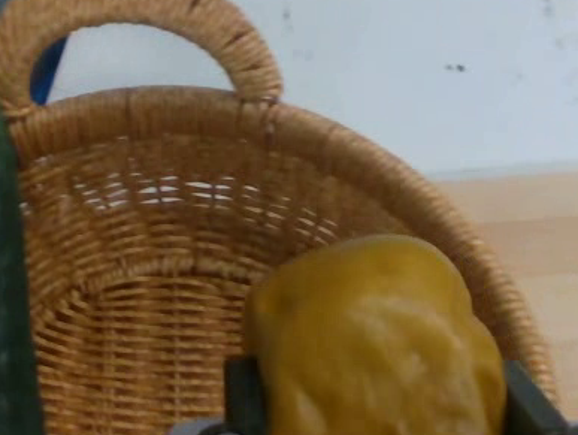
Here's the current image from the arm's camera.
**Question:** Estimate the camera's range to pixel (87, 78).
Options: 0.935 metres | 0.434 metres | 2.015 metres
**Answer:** 0.434 metres

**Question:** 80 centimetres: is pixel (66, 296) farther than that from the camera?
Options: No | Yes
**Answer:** No

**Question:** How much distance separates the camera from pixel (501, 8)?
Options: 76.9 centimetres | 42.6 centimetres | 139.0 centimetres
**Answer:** 42.6 centimetres

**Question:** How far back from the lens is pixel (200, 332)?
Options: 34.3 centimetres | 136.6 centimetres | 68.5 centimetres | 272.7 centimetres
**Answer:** 34.3 centimetres

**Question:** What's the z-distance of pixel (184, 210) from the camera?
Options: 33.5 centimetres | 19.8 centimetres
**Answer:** 33.5 centimetres

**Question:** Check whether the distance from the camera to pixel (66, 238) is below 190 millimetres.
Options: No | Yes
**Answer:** No

